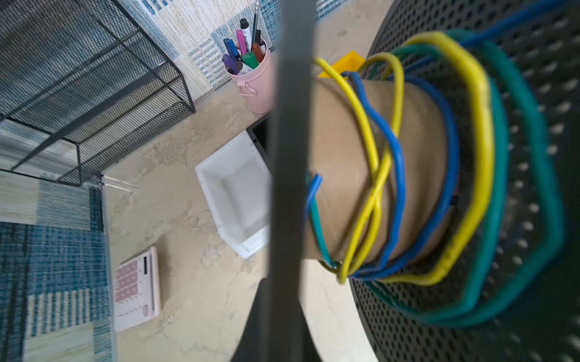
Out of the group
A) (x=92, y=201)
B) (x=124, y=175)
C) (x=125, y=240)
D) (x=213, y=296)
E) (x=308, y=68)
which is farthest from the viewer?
(x=92, y=201)

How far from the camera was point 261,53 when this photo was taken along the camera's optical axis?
375 mm

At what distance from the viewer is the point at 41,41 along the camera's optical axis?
363 millimetres

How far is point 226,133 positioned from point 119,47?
25.3 cm

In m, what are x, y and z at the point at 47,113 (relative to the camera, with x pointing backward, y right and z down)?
(-0.435, -0.496, -0.124)

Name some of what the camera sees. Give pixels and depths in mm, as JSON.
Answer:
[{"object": "white plastic tray", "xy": [239, 188], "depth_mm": 439}, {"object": "brown cardboard core", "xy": [339, 141], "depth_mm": 65}, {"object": "pink calculator", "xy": [136, 288], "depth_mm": 410}]

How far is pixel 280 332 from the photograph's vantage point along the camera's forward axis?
5.1 centimetres

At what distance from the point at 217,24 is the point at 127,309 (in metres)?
0.603

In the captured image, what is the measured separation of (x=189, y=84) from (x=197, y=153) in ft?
0.596

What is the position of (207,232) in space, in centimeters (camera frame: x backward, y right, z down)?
(-43.0, -15.0, 11.4)

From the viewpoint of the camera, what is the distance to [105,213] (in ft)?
1.786

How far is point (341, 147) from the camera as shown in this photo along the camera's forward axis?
0.065 m

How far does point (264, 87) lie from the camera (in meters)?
0.420

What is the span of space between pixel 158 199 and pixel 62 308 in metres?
0.268

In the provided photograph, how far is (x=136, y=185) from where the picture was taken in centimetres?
53.3

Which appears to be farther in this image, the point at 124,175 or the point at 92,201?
the point at 92,201

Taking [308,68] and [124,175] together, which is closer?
[308,68]

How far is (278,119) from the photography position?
4.6 centimetres
